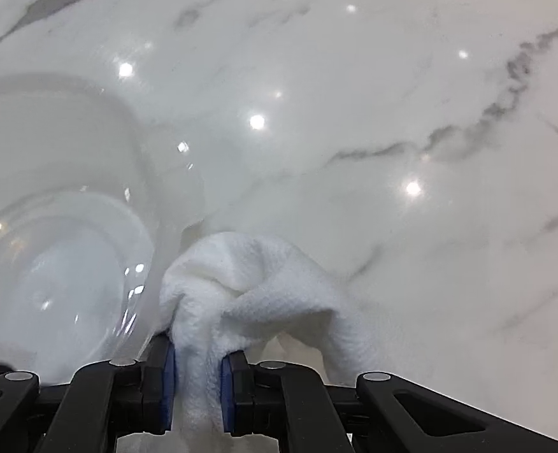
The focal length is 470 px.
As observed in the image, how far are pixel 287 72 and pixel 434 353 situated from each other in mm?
191

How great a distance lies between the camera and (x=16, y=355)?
215 mm

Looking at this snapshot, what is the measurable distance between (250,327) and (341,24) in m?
0.27

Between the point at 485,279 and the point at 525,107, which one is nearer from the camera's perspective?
the point at 485,279

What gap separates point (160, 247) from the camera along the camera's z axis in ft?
0.79

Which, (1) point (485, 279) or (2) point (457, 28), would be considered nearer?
(1) point (485, 279)

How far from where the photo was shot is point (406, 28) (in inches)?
12.61

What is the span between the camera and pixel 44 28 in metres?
0.33

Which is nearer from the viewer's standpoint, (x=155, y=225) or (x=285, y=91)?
(x=155, y=225)

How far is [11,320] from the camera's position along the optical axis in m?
0.22

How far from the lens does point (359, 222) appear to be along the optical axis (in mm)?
252

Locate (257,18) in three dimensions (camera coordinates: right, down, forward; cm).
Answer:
(-1.2, -15.0, 32.2)

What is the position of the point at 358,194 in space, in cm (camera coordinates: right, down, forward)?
(4.4, -1.7, 25.9)

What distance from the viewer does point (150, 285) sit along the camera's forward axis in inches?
9.18

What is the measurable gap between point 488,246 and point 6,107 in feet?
1.06

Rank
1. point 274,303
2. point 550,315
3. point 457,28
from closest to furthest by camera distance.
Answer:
point 274,303, point 550,315, point 457,28

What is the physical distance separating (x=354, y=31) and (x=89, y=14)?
0.672 ft

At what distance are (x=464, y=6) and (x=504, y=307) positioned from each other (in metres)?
0.24

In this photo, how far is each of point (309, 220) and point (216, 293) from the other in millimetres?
133

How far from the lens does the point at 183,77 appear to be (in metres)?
0.30

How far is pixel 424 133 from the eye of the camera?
0.28m

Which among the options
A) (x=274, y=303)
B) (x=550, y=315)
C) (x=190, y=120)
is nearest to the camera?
(x=274, y=303)

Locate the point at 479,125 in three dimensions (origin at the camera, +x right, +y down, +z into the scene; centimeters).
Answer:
(13.0, -6.3, 28.2)
